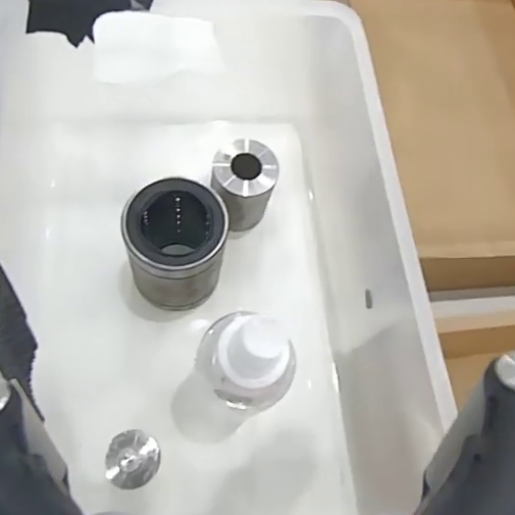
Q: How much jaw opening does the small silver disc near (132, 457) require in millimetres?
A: Around 24 millimetres
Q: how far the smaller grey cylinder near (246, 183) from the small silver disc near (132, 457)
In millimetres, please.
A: Around 148 millimetres
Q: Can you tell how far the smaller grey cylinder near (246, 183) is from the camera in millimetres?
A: Around 275 millimetres
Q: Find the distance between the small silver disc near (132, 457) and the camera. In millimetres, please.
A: Around 214 millimetres
